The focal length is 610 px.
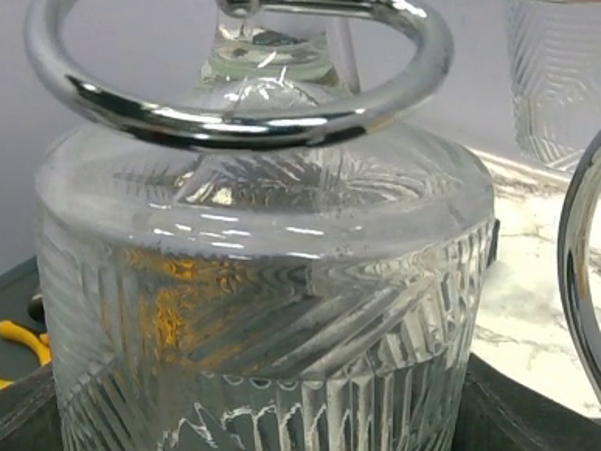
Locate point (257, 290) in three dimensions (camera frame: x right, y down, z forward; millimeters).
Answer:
(-5, 7, 67)

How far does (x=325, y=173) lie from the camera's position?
0.077m

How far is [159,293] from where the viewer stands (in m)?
0.069

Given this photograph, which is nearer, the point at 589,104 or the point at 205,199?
the point at 205,199

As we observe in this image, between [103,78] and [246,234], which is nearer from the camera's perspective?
[246,234]

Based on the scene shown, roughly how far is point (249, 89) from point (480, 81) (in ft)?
1.947

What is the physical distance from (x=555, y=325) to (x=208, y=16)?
18.20 inches

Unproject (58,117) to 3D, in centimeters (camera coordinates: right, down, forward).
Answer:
(-22.7, -10.1, 57.4)

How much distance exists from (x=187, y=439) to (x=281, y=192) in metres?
0.033

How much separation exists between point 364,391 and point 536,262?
47.8cm

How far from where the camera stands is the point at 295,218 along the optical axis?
0.070 metres

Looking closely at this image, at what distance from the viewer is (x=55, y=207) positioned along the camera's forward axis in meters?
0.074

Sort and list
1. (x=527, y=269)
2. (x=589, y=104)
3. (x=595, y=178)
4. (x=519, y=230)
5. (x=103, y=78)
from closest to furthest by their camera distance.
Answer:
(x=595, y=178), (x=589, y=104), (x=527, y=269), (x=519, y=230), (x=103, y=78)

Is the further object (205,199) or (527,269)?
(527,269)

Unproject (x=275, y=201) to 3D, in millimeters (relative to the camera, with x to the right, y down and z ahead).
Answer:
(-3, -3, 72)

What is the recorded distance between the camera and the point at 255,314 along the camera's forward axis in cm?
6.8

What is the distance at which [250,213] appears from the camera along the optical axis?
70 mm

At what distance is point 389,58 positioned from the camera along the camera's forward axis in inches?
27.49

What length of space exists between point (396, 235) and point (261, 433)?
0.029 meters

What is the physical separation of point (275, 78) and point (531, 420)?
0.061 meters

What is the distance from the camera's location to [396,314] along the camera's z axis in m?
0.073

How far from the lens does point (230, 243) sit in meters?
0.067

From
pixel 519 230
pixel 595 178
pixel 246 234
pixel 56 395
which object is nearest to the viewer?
pixel 246 234
